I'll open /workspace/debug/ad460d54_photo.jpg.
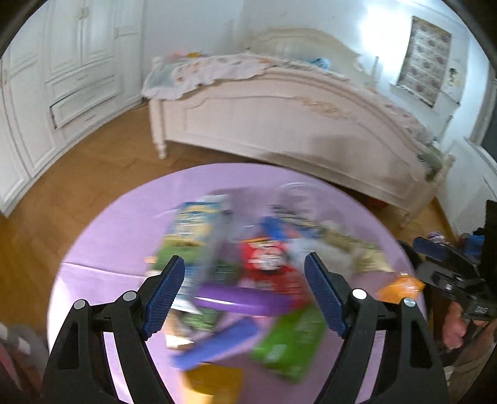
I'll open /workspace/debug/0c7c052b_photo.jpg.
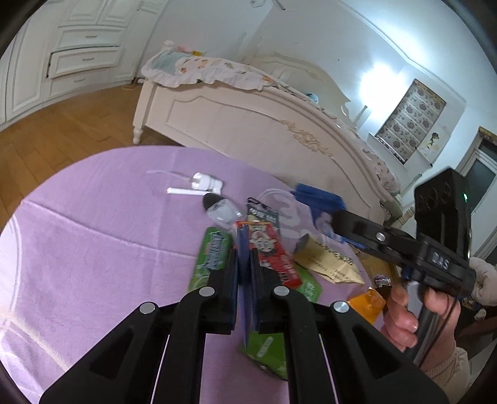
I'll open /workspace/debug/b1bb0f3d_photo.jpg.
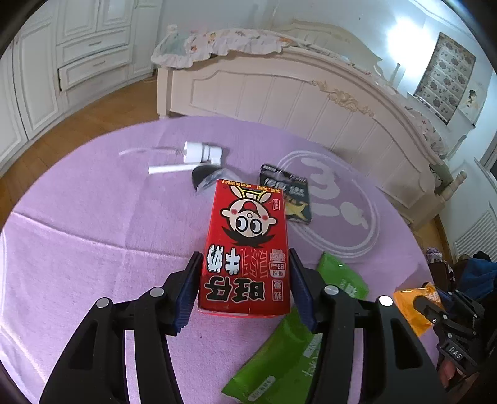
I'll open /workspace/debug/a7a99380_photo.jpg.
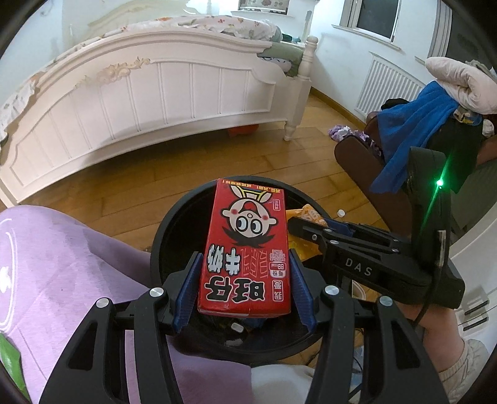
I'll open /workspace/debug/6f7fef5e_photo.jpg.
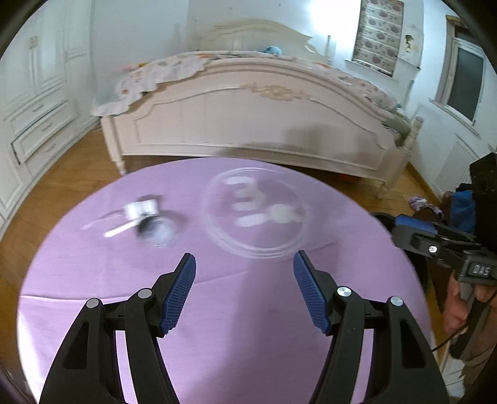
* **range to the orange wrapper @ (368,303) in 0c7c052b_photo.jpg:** 23.8 centimeters
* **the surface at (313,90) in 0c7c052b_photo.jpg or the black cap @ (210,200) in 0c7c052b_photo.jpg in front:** the black cap @ (210,200) in 0c7c052b_photo.jpg
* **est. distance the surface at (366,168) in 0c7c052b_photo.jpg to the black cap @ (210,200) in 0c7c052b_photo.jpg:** 101.8 centimeters
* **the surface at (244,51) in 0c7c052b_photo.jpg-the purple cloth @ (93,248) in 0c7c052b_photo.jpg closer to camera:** the purple cloth @ (93,248) in 0c7c052b_photo.jpg
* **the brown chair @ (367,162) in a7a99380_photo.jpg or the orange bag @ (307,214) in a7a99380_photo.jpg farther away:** the brown chair
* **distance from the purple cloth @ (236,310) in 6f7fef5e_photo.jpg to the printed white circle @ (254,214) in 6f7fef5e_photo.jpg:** 12.5 centimeters
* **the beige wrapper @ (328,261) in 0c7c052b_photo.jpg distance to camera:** 26.0 centimeters
